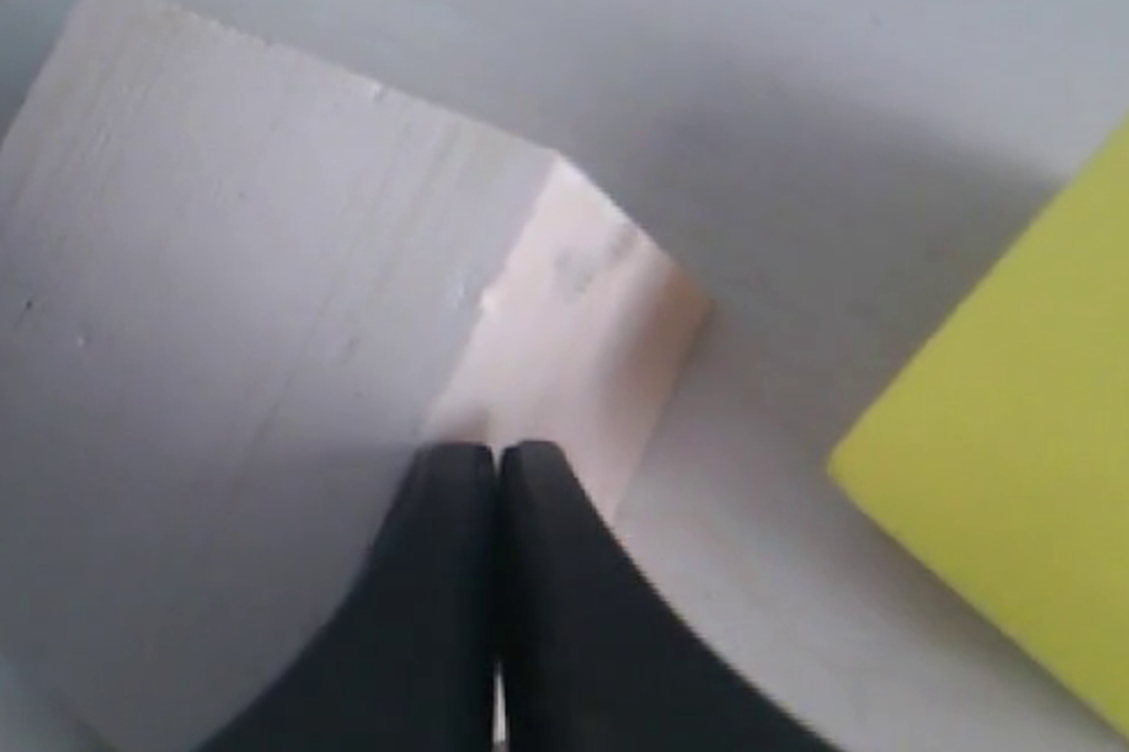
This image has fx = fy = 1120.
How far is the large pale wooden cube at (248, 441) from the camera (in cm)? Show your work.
Physical span ≈ 7.8 cm
Edge pixels: (96, 734), (424, 103)
Apparent span = √((424 − 96)² + (734 − 103)²) = 711 px
Depth = focal length × physical span ÷ apparent span = 1120 × 7.8 ÷ 711 = 12.3 cm
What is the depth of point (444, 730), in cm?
6.8
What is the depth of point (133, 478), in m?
0.131
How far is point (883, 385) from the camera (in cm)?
17.8
